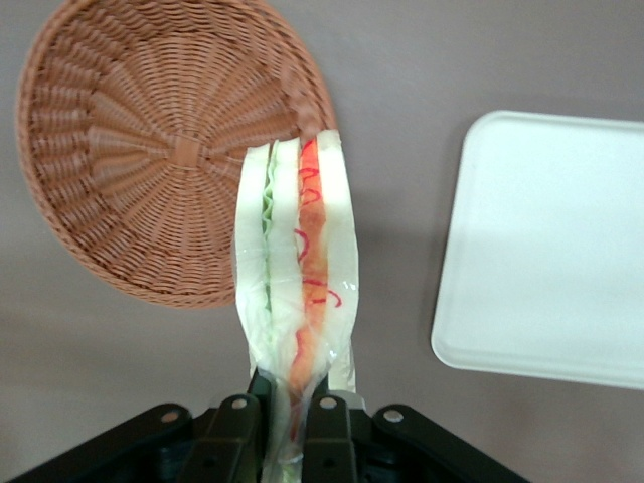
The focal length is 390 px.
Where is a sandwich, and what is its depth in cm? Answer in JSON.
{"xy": [298, 273], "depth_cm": 15.1}
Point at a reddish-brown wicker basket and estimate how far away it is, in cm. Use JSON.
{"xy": [132, 171], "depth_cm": 39.6}
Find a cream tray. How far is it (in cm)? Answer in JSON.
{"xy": [547, 252], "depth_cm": 39.5}
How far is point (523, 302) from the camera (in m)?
0.409
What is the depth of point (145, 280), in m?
0.388
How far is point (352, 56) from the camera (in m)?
0.365
